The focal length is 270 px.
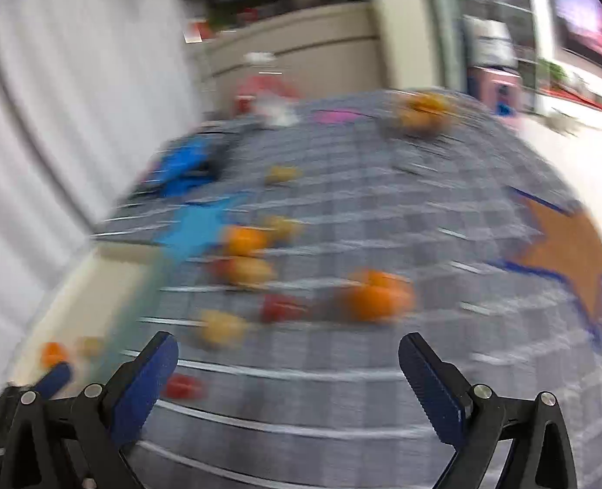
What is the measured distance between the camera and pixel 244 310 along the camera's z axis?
20.9cm

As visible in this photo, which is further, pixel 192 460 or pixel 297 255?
pixel 297 255

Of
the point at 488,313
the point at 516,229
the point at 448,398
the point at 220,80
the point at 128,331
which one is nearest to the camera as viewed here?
the point at 448,398

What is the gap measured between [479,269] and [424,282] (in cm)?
5.0

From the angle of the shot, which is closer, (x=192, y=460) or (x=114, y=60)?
(x=192, y=460)

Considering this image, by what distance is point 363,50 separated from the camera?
1200 millimetres

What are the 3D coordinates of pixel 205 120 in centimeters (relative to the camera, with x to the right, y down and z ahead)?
(-59.5, -79.4, 149.7)

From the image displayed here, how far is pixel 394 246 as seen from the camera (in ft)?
0.711

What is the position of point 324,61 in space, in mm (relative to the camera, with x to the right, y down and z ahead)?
(145, -1044, 1275)

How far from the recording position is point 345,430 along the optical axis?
128 millimetres

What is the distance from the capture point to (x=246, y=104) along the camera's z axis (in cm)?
119.7

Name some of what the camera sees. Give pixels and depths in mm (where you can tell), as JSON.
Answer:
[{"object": "orange fruit", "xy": [374, 297], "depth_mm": 161}, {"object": "orange star", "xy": [567, 256]}, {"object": "yellow fruit", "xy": [222, 327], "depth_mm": 179}, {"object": "red fruit", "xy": [281, 308], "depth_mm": 184}]

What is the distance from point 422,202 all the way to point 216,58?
1.595 metres

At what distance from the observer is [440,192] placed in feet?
0.820

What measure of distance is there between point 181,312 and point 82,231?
708mm

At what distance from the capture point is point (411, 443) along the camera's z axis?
11.2 centimetres

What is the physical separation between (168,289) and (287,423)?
182 mm

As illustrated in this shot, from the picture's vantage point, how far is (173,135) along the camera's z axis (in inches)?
50.24
